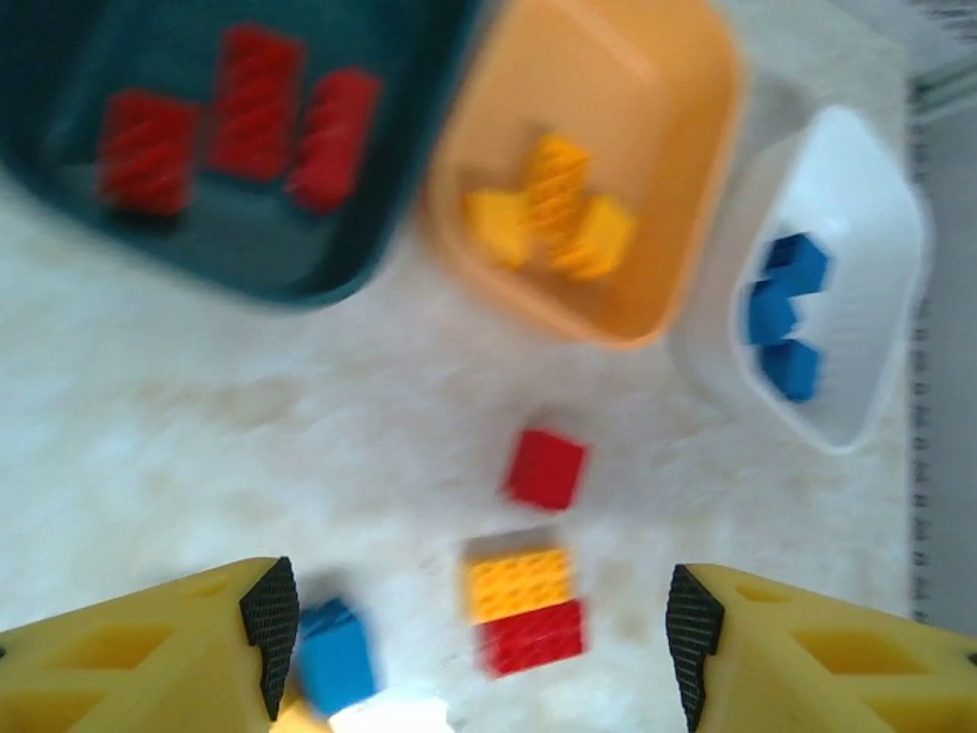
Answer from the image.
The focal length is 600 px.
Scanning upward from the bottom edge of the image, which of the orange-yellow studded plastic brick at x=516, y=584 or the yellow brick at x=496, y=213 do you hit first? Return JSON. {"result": "the orange-yellow studded plastic brick"}
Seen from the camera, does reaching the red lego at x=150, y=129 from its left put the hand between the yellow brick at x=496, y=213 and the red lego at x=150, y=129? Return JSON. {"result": "no"}
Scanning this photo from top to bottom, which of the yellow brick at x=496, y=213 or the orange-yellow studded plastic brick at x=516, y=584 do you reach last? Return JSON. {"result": "the orange-yellow studded plastic brick"}
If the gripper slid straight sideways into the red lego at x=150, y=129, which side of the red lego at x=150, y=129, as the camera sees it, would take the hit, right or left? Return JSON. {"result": "right"}
